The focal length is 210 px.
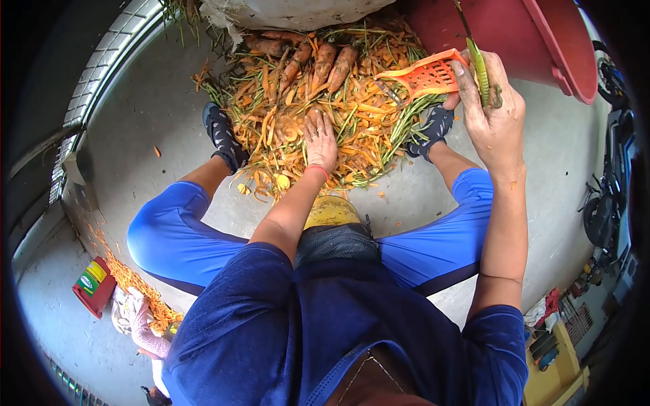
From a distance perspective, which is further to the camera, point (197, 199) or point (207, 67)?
point (207, 67)

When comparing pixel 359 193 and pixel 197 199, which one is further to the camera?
pixel 359 193

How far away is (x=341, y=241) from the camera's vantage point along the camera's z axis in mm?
387

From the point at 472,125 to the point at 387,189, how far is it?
0.639 m

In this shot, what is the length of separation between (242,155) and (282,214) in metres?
0.376

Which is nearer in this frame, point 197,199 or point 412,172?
point 197,199

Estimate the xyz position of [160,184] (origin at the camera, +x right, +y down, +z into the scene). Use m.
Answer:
(-0.766, -0.088, 0.734)

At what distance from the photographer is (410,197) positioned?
0.795 m

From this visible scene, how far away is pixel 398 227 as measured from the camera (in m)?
0.868

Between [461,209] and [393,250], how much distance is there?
166 millimetres

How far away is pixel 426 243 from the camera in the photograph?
0.371 meters

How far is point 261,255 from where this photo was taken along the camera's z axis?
23.5cm

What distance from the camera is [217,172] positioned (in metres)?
0.486

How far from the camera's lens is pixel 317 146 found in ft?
1.653

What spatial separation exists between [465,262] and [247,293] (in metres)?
0.356

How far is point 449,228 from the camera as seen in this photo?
0.348 meters

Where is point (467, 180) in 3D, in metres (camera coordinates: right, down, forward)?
(0.302, -0.050, 0.369)

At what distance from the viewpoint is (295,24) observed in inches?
14.07

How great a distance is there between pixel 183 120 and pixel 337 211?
2.231ft

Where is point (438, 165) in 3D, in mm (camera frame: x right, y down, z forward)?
(304, -105, 502)

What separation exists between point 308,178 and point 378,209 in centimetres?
45.9
